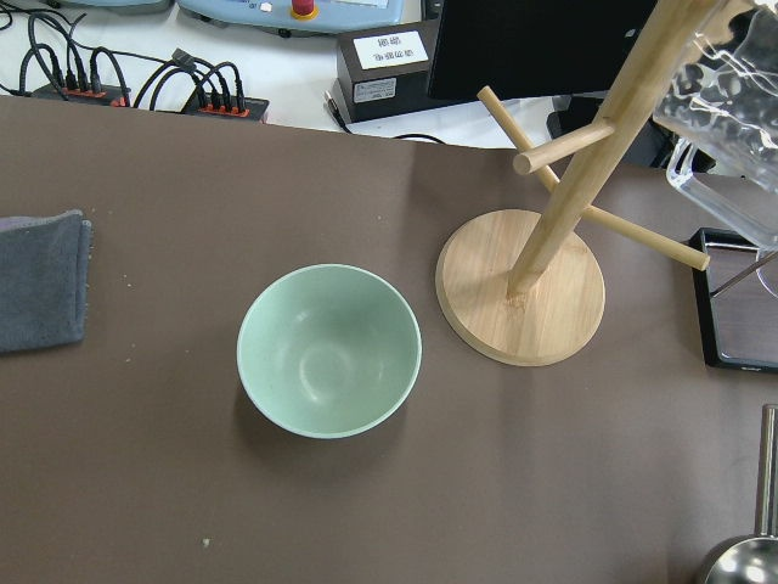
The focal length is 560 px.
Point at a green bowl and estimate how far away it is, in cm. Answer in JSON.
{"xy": [331, 337], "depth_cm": 45.7}
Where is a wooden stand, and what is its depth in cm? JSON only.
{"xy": [519, 286], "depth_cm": 47.6}
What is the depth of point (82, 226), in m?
0.49
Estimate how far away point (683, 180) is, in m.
0.28
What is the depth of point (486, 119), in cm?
71.9
